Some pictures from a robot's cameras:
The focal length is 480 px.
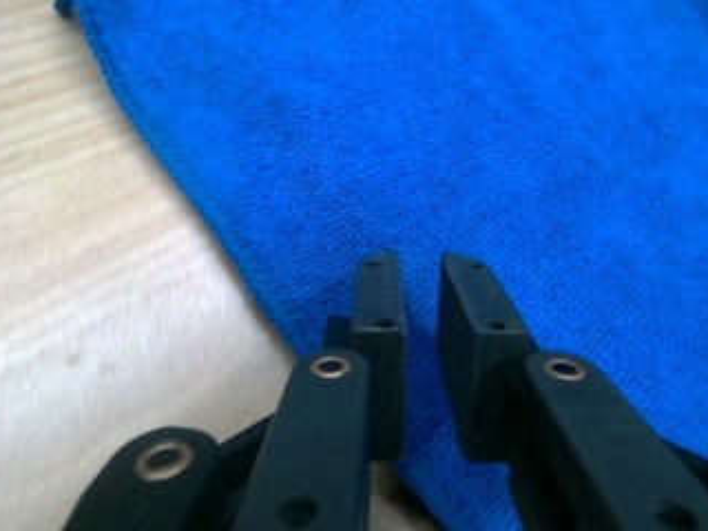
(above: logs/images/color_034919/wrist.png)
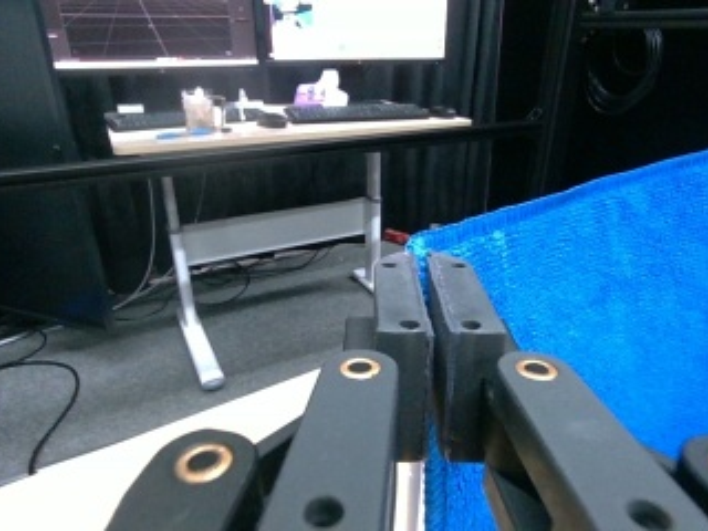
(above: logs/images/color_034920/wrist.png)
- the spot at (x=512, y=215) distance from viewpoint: 16.6 cm.
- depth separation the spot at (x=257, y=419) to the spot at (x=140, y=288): 140.1 cm.
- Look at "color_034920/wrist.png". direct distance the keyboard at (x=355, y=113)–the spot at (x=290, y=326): 78.8 cm.
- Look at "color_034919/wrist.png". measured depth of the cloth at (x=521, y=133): 17.1 cm.
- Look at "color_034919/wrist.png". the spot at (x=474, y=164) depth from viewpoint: 16.3 cm.
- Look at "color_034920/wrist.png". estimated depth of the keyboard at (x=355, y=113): 140.3 cm.
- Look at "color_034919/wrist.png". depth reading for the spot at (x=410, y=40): 18.1 cm.
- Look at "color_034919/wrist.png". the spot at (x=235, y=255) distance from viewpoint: 11.8 cm.
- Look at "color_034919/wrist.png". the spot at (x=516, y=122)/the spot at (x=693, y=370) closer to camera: The spot at (x=693, y=370).
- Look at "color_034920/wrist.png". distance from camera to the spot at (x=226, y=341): 166.6 cm.
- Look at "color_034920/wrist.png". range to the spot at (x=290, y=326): 175.8 cm.
